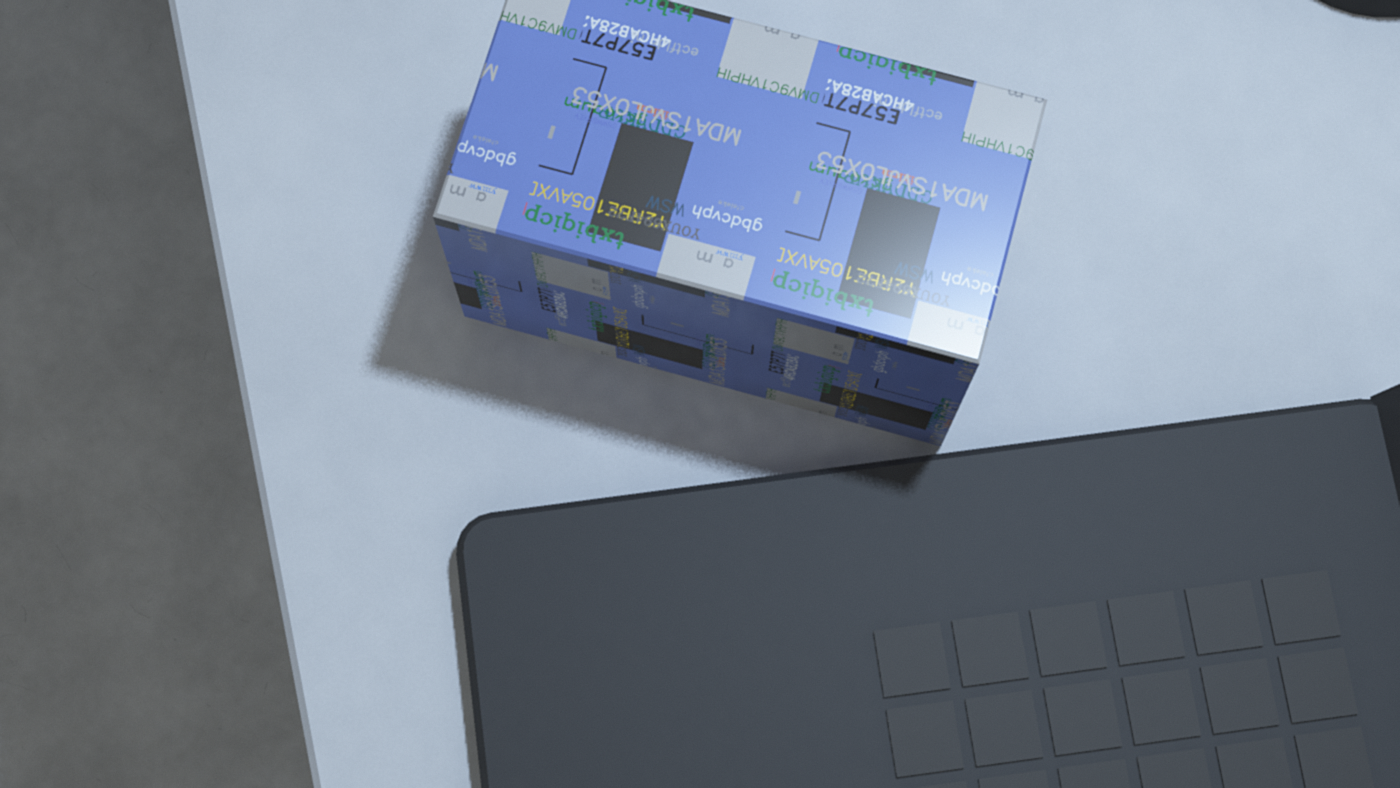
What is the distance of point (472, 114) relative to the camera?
0.49 m

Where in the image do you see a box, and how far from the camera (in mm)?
[738,206], 485 mm

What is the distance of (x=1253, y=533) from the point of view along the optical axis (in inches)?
20.87

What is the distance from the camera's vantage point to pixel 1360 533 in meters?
0.53

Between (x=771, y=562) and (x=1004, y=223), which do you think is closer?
(x=1004, y=223)

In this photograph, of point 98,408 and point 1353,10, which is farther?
point 98,408

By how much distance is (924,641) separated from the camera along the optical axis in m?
0.52

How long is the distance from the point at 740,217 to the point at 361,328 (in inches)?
4.75

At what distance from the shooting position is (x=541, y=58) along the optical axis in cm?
49.4

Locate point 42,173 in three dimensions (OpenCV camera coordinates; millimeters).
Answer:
(-390, -131, 1293)

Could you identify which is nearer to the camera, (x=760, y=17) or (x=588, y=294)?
(x=588, y=294)

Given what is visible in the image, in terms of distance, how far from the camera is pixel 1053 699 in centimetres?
51.8

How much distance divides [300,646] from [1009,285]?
0.20 metres

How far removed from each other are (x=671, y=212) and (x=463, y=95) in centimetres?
11.1

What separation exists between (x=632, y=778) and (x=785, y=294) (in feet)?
0.40

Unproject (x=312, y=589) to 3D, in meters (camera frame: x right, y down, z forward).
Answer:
(-0.095, 0.048, 0.537)

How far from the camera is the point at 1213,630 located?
52.3 centimetres

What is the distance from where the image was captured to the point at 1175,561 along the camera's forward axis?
52.8cm
